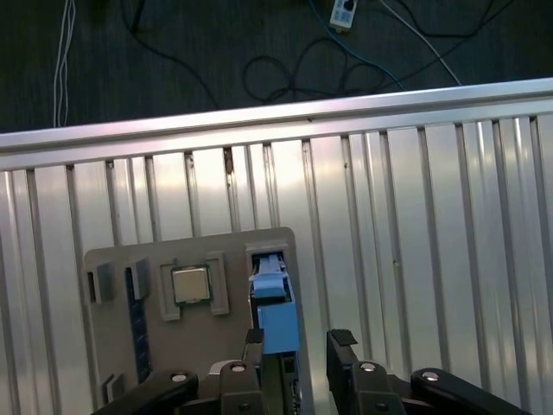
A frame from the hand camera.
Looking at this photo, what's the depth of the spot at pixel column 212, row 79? About 118.6 centimeters
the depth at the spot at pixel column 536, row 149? About 35.7 centimeters
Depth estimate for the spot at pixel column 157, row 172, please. About 34.6 centimeters
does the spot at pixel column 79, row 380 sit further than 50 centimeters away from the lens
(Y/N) N
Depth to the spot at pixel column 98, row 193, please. About 34.5 centimeters
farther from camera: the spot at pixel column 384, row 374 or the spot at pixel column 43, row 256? The spot at pixel column 43, row 256
